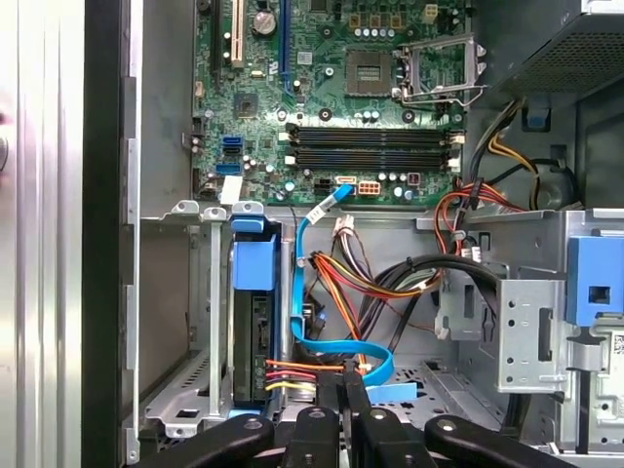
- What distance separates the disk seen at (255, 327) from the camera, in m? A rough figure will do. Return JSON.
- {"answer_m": 0.21}
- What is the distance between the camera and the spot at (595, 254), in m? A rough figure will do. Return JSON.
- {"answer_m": 0.19}
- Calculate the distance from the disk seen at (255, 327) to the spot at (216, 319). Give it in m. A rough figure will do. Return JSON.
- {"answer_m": 0.02}
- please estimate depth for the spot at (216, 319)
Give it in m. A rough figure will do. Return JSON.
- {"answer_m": 0.21}
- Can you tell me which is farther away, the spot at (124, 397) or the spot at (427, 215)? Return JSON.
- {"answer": "spot at (427, 215)"}
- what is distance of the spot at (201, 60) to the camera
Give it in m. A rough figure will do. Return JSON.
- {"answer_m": 0.35}
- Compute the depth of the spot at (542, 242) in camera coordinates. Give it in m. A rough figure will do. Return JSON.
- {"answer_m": 0.22}
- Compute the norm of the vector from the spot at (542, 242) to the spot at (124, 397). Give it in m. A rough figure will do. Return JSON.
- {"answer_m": 0.25}
